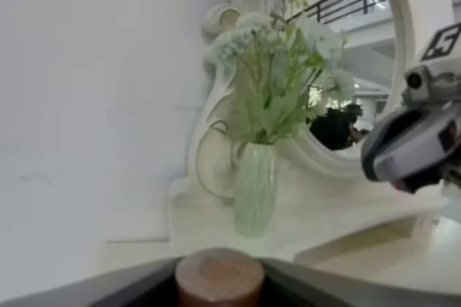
<question>open gripper how much for the vase?</question>
<answer>54 millimeters.</answer>
<question>Which lies at a shorter distance from the camera: the vase or the brown cap?</question>
<answer>The brown cap.</answer>
